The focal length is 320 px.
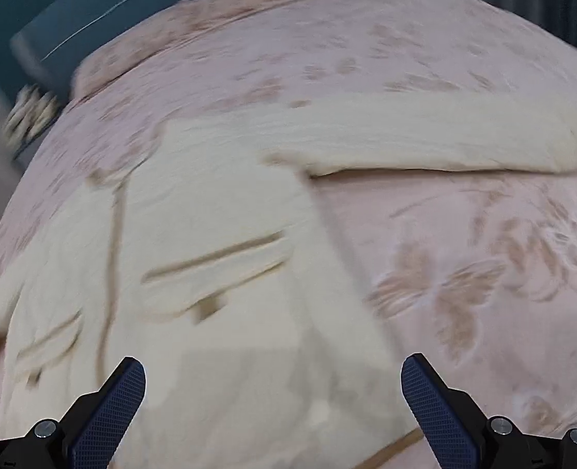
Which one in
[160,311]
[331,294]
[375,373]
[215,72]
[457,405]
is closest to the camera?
[457,405]

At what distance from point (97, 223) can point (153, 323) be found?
0.829 feet

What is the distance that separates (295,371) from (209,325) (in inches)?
3.41

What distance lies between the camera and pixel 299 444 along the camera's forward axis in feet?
0.604

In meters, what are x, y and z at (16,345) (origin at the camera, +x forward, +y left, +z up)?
(0.332, 0.410, -0.153)

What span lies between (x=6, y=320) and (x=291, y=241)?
1.599 feet

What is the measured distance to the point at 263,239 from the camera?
0.306 metres

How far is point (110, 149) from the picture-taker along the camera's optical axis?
654mm

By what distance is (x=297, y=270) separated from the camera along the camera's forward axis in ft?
0.889

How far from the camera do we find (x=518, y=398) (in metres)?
0.169

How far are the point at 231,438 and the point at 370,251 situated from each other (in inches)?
7.84

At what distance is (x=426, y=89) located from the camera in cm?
43.8

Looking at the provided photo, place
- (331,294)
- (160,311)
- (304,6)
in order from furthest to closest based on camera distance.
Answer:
(304,6), (160,311), (331,294)

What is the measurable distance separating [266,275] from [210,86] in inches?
22.61

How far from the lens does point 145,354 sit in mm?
262

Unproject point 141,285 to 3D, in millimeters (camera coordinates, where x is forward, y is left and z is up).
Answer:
(323, 161, -53)

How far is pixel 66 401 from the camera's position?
0.248 meters

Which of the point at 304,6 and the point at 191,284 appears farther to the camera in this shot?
the point at 304,6

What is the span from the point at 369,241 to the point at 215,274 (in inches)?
5.80

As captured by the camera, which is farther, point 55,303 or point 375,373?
point 55,303

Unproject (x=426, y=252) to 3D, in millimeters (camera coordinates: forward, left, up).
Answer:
(270, -124, -14)

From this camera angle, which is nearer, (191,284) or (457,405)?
(457,405)

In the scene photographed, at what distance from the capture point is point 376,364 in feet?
0.669
